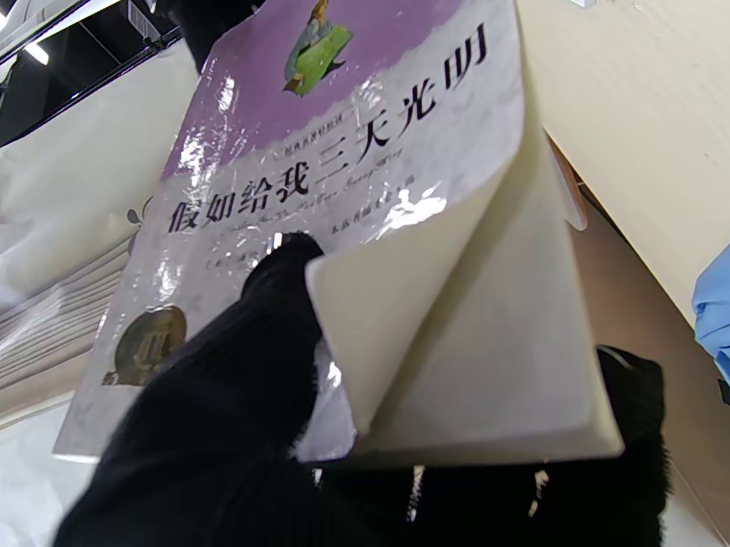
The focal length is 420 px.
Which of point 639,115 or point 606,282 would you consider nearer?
point 639,115

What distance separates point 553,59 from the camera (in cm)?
44.4

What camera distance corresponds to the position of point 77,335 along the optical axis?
69.7 cm

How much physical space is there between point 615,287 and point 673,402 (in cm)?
13.0

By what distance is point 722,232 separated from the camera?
312 mm

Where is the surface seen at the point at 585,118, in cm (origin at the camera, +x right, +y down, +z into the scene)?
(23.0, -16.1, 43.3)

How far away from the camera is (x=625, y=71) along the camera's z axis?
0.340 meters

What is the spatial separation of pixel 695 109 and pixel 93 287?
0.859m

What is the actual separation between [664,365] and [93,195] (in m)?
0.977

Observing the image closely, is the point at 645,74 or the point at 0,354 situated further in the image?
the point at 0,354

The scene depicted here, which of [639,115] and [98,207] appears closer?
[639,115]

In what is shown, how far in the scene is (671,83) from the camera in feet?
0.979

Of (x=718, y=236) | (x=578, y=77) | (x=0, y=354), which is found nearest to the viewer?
(x=718, y=236)

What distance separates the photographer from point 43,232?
0.828 m

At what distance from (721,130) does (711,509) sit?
13.70 inches

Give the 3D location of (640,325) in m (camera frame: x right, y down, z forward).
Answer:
(0.299, 0.057, 0.446)

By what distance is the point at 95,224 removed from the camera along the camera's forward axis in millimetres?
802

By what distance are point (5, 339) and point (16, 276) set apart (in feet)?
0.428

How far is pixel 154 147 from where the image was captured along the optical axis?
2.731 feet

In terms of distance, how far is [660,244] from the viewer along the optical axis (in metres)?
0.403

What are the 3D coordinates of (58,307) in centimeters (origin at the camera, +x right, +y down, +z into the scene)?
(-55.2, 6.1, 74.5)

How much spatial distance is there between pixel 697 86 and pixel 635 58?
64mm

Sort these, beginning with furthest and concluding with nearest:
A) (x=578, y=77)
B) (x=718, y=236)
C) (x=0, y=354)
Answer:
(x=0, y=354) → (x=578, y=77) → (x=718, y=236)
